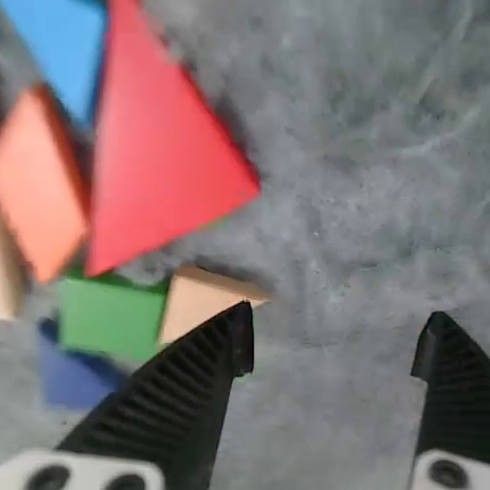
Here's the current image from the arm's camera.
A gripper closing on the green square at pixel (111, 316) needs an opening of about 37 millimetres.
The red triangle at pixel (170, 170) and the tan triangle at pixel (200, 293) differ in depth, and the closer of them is the red triangle.
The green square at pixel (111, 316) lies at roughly 174 millimetres from the camera.
